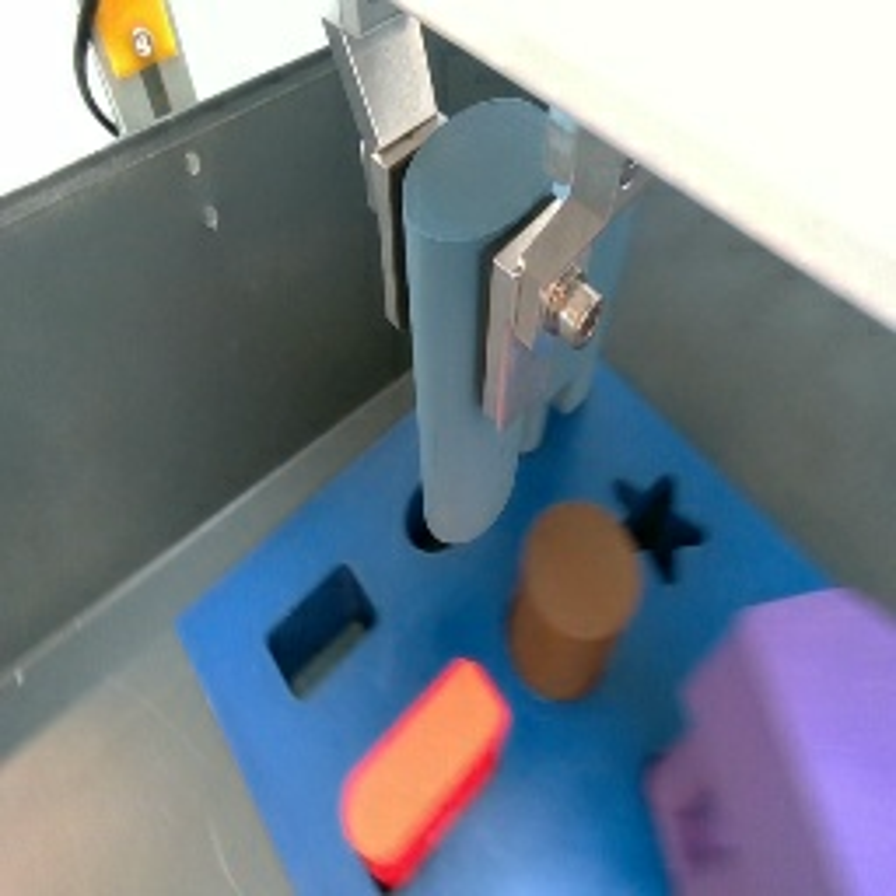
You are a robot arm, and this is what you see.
Query: Tell me how wide the brown cylinder is. Use m.
Result: 0.038 meters.
